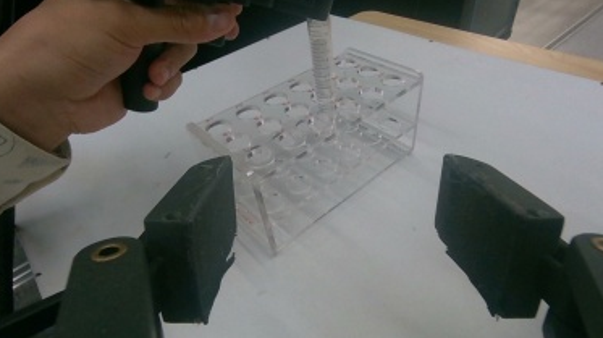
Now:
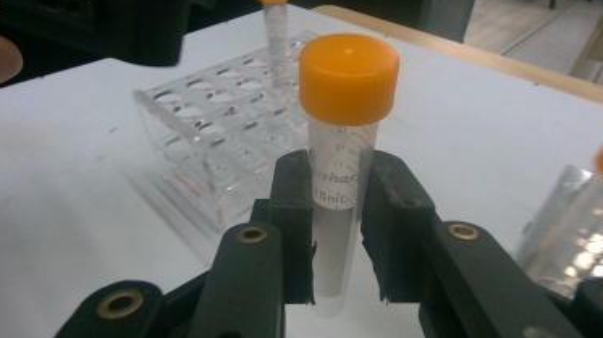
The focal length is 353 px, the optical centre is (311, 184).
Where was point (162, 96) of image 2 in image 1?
[213, 127]
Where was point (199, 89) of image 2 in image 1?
[248, 118]
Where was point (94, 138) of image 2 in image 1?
[151, 164]
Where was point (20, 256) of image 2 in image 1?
hidden
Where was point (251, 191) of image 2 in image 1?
[303, 217]
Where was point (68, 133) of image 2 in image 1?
[128, 160]
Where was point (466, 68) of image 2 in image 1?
[520, 71]
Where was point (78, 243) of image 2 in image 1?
hidden
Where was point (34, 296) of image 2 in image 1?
hidden
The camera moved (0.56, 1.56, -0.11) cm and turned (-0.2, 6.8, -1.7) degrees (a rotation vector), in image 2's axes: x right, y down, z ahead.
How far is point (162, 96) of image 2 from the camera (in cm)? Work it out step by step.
In image 1: (213, 127)
Lens distortion: small
With the camera's turn undone = (213, 127) rotated by (0.2, -6.8, 1.7) degrees = (168, 120)
Shift in y = 120 - 96 = 24 px
Pixels from centre = 120 - 184 = -64 px
Depth = (focal length * move down - pixels from centre * move ahead) / shift = (353 * 1.56 - (-64) * (-0.11)) / 24 = (550.68 - 7.04) / 24 = 543.64 / 24 = 22.7 cm
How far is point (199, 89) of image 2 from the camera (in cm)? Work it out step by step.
In image 1: (248, 118)
Lens distortion: small
With the camera's turn undone = (248, 118) rotated by (0.2, -6.8, 1.7) degrees = (206, 112)
Shift in y = 112 - 89 = 23 px
Pixels from centre = 112 - 184 = -72 px
Depth = (focal length * move down - pixels from centre * move ahead) / shift = (353 * 1.56 - (-72) * (-0.11)) / 23 = (550.68 - 7.92) / 23 = 542.76 / 23 = 23.6 cm
